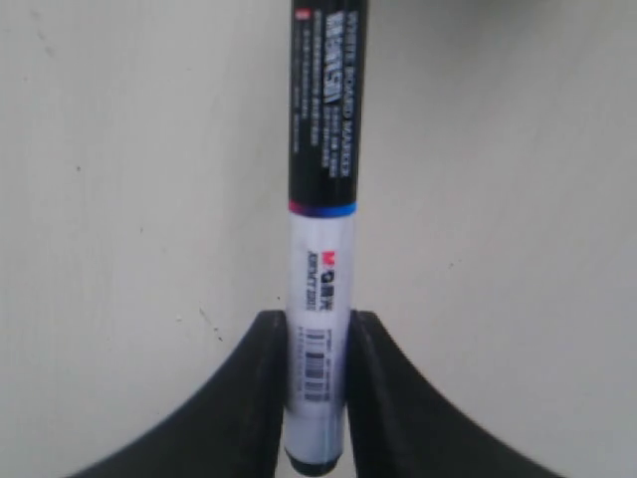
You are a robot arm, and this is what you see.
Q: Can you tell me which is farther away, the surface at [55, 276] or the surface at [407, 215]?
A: surface at [55, 276]
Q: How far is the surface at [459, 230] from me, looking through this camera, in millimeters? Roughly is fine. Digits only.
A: 171
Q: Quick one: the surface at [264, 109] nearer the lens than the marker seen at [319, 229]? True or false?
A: false
